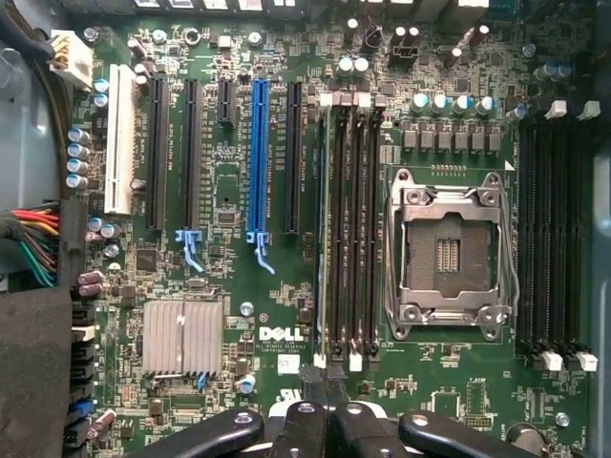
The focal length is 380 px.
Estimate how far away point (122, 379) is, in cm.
22.7
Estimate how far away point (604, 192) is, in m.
0.23
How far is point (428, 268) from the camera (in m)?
0.23
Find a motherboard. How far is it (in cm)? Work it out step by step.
Pixel: (345, 190)
Edges: (88, 229), (586, 228)
Size in the image = √((586 − 88)² + (229 − 228)²) = 498 px
Real size ≈ 30.4 cm
Distance = focal length × real size ÷ size in the image = 380 × 30.4 ÷ 498 = 23.2 cm
